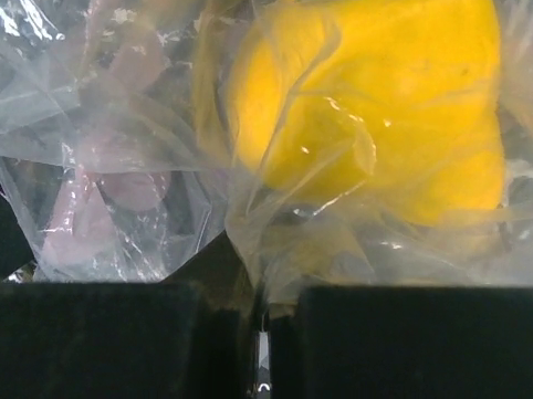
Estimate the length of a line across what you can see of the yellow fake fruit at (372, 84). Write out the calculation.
Physical size ≈ 7.2 cm
Endpoints: (229, 89), (497, 80)
Apparent size = √((497 - 229)² + (89 - 80)²) = 268 px
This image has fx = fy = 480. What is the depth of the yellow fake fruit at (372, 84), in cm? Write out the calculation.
Depth = focal length × physical size / apparent size = 480 × 7.2 / 268 = 12.9 cm
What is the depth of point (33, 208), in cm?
20.0
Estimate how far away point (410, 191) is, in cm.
13.9
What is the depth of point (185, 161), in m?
0.170
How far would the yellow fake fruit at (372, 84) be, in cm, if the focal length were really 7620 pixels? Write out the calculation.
Depth = focal length × physical size / apparent size = 7620 × 7.2 / 268 = 204.7 cm
